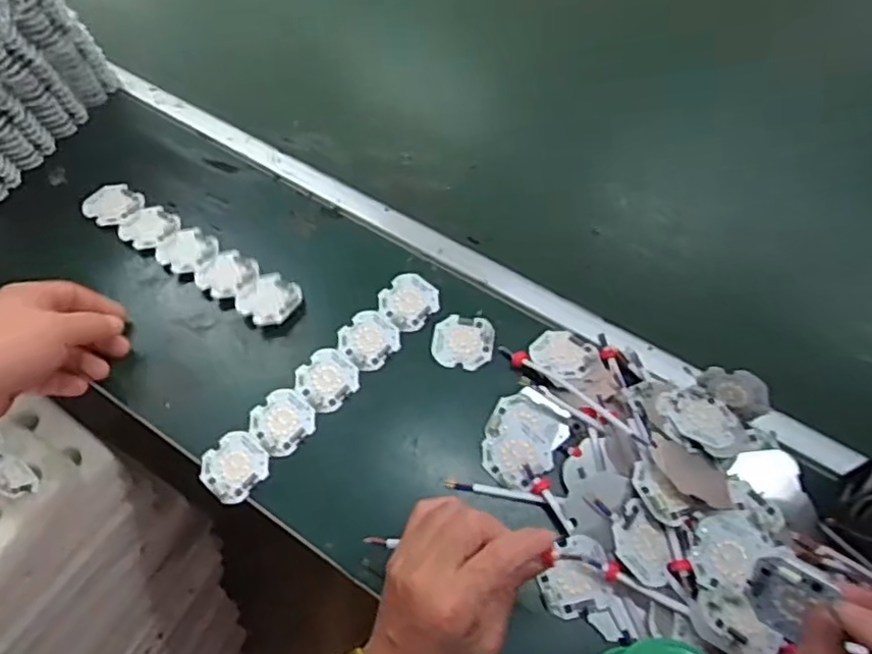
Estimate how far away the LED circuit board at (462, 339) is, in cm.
54.3
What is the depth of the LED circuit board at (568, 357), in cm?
52.3
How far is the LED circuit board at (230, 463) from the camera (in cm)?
50.0
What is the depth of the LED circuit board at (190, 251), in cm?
59.4
